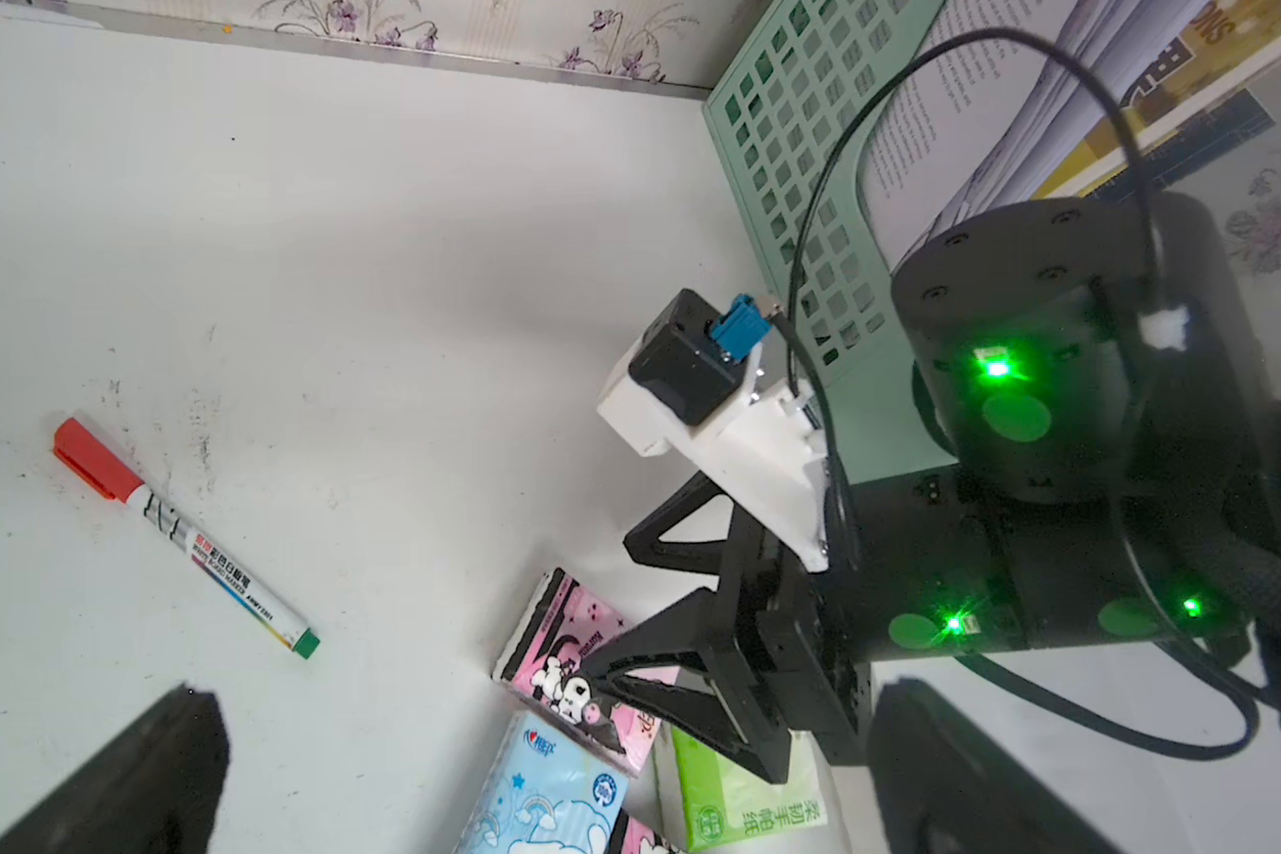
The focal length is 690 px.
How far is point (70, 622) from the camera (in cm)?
27.5
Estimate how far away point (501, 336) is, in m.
0.408
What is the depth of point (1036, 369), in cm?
17.1
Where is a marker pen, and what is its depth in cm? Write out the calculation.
Position in the image: (181, 535)
Edges: (57, 430), (313, 652)
Size in pixels = sqrt((313 - 57)^2 + (652 - 430)^2) = 339 px
True size: about 14.2 cm
Distance from the camera = focal length * true size / size in pixels = 690 * 14.2 / 339 = 28.9 cm
